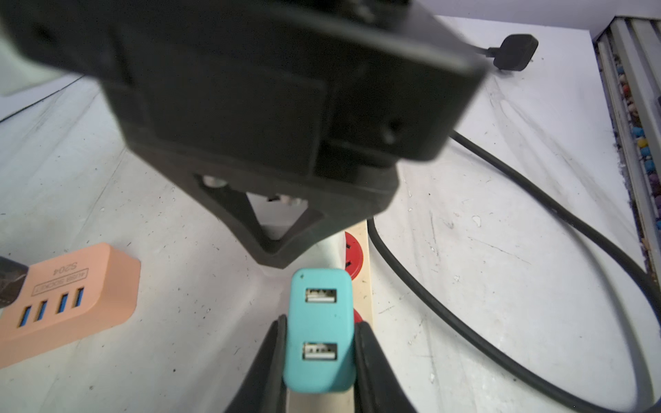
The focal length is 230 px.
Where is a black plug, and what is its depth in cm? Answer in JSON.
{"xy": [515, 52], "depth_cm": 28.1}
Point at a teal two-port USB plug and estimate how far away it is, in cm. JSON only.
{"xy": [318, 368], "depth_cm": 6.8}
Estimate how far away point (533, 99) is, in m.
0.268
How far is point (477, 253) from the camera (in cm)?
17.6
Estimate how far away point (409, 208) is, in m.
0.201
